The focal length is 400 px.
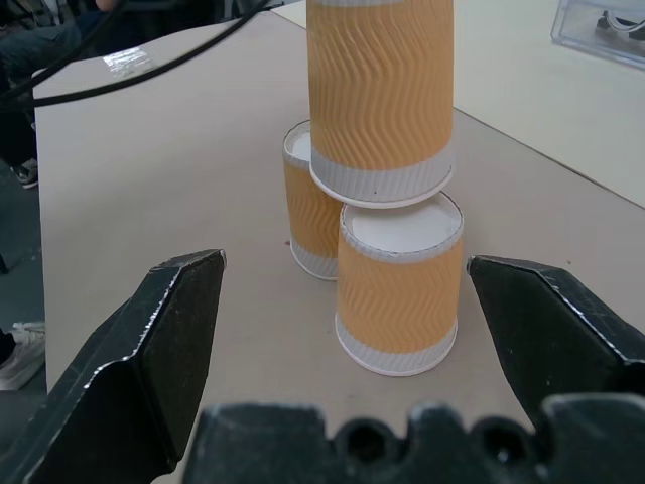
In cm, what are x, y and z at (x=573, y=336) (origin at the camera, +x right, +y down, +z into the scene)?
(4.3, 1.6, 6.6)

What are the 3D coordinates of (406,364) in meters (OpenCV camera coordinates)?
(0.044, 0.061, 0.196)

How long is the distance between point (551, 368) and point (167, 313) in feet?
0.223

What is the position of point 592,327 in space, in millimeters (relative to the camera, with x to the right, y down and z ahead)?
(44, 14, 63)

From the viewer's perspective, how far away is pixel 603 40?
17.95 inches

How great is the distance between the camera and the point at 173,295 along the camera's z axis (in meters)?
0.069

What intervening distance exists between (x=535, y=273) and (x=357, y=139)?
9.2 centimetres

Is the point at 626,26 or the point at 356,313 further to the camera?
the point at 626,26

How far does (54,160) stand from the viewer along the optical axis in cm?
41.3

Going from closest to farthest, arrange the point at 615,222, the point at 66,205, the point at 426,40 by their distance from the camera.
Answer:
the point at 426,40 → the point at 615,222 → the point at 66,205

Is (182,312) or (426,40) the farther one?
(426,40)

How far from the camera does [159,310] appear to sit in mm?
65

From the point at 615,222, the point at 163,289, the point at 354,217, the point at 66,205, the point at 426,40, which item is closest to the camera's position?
the point at 163,289

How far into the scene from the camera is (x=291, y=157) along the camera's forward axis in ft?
0.708

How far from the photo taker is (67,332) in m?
0.254

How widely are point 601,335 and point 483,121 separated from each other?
36.3cm

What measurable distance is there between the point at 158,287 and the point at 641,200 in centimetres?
33.7

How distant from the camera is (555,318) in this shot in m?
0.070

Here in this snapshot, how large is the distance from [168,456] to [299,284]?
0.634 feet

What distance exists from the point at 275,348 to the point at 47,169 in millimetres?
334

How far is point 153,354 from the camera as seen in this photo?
0.061 meters

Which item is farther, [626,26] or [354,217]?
[626,26]

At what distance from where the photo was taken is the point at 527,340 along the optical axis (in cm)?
7.8
